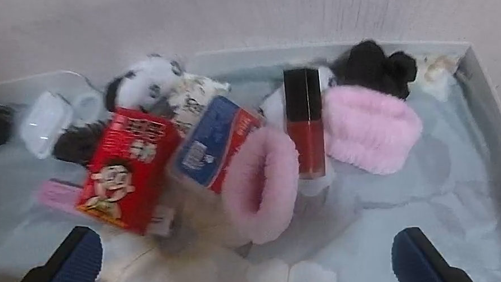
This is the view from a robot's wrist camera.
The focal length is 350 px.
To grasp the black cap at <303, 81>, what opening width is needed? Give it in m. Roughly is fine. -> Maybe 0.03 m.
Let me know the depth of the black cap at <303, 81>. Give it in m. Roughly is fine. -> Maybe 0.26 m.
